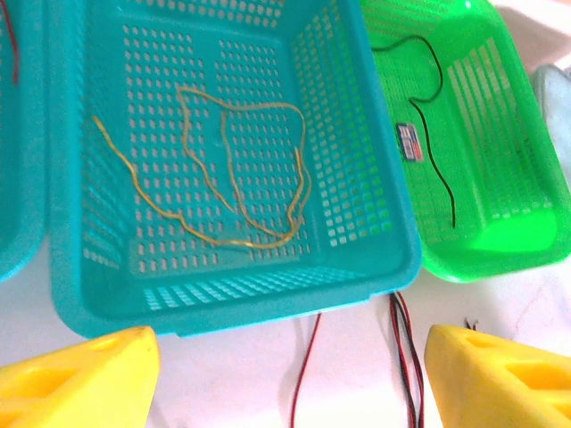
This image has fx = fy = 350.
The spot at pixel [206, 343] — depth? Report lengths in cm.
Roughly 30.4 centimetres.
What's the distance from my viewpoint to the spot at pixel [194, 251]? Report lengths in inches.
12.5 inches, roughly.
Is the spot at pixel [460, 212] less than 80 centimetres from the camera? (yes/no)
yes
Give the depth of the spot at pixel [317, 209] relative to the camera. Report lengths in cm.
That's 37.6 centimetres.
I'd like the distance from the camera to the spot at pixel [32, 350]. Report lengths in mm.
255 millimetres, roughly.
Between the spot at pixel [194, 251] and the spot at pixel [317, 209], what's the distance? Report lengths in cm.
13.5 centimetres or so.
